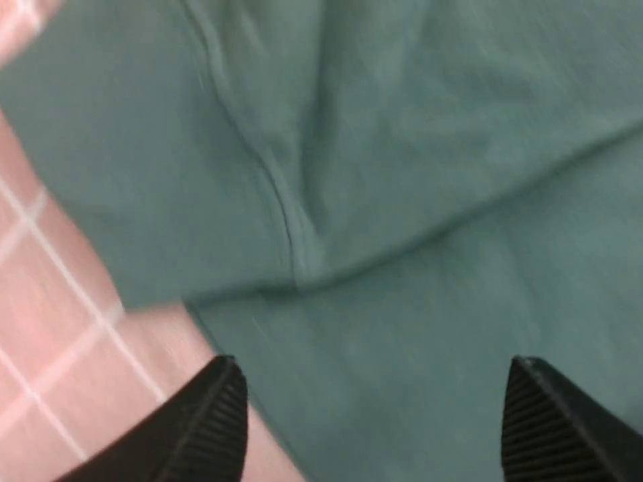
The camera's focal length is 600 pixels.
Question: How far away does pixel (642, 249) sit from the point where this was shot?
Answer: 5.1in

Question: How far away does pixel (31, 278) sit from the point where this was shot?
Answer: 8.0in

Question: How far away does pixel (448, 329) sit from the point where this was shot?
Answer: 5.9in

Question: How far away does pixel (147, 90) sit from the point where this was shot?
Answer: 6.7in

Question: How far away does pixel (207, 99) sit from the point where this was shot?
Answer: 6.4in

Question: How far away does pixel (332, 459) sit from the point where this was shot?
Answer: 6.9in

